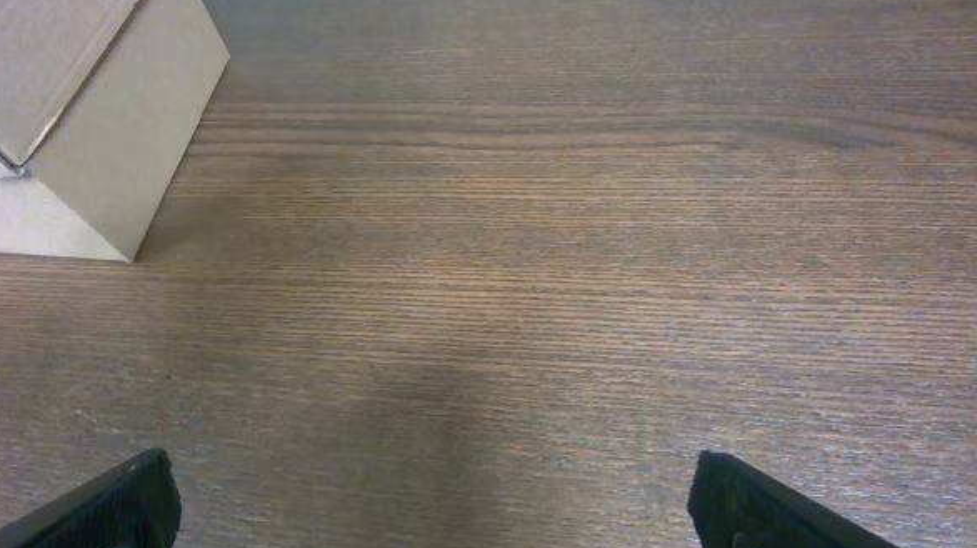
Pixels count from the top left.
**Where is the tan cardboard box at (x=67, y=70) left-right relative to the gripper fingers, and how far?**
Roughly 5.2 inches left.

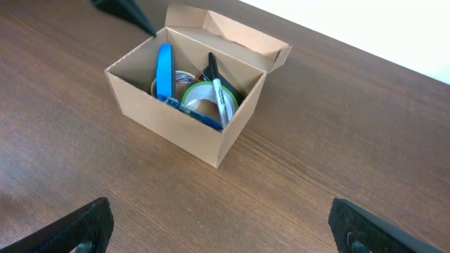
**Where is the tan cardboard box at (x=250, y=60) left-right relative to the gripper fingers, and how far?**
Roughly 1.7 inches right.

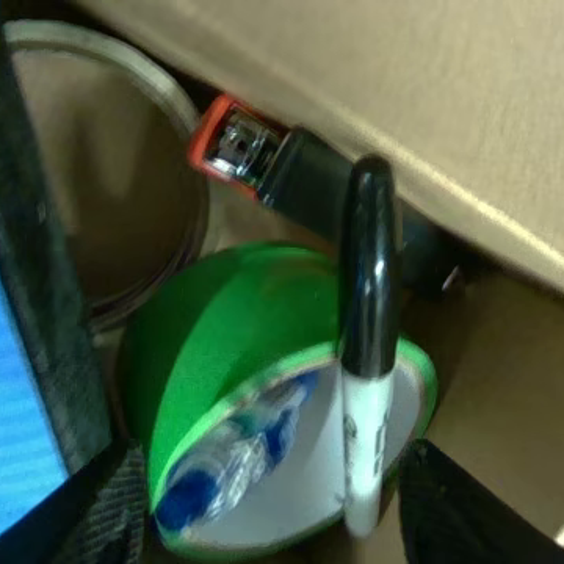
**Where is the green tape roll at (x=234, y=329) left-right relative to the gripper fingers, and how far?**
Roughly 0.4 inches left.

